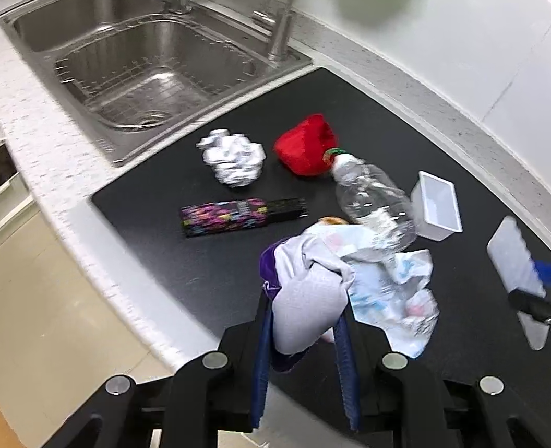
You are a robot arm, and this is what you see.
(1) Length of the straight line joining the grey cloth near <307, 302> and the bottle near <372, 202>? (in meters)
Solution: 0.276
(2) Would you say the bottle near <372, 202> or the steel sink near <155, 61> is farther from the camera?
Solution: steel sink
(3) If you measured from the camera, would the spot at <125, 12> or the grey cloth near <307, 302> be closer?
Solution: grey cloth near <307, 302>
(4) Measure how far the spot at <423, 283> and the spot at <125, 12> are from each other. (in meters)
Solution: 0.978
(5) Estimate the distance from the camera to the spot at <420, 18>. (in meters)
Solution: 0.408
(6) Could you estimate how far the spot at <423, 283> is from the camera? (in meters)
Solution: 0.254
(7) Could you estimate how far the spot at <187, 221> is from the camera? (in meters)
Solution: 0.276
